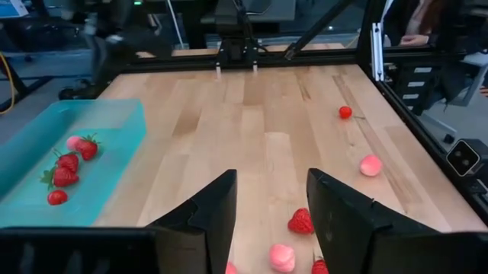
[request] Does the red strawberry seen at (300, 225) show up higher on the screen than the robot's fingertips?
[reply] no
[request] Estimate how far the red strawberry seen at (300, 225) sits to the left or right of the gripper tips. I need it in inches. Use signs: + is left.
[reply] -2.2
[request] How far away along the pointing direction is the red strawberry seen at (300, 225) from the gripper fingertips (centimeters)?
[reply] 15.2
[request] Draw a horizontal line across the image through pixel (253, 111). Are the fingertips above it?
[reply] no
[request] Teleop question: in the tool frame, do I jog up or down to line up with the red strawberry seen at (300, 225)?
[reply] down
